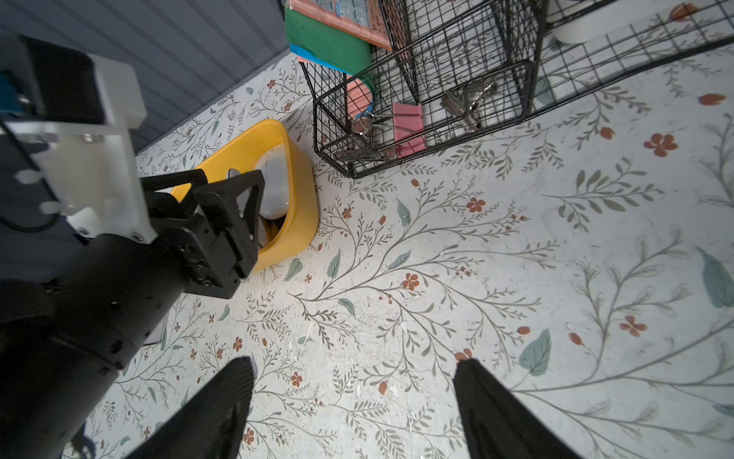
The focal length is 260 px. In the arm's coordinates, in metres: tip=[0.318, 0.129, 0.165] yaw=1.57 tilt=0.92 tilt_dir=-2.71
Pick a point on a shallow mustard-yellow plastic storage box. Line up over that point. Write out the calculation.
Shallow mustard-yellow plastic storage box: pixel (241, 153)
Spot straight below the gripper: (443, 344)
Error right in the image ~ -0.232 m
Error up in the image ~ 0.216 m
Image right, in the arm's axes = (cos(yaw), sin(yaw)) = (cos(1.57), sin(1.57)) = (0.001, 1.000)
Image up, in the arm's axes = (-sin(yaw), cos(yaw)) = (-1.000, 0.001)
Move = error right * image right + error up * image up = -0.232 * (0.001, 1.000) + 0.216 * (-1.000, 0.001) = (-0.216, -0.232) m
Goal = tip + move = (0.318, 0.129) + (-0.216, -0.232) = (0.102, -0.103) m
Length of the move = sqrt((-0.216)**2 + (-0.232)**2) = 0.317 m
Lined up before moving (within 0.02 m)? 0.317 >= 0.02, so no
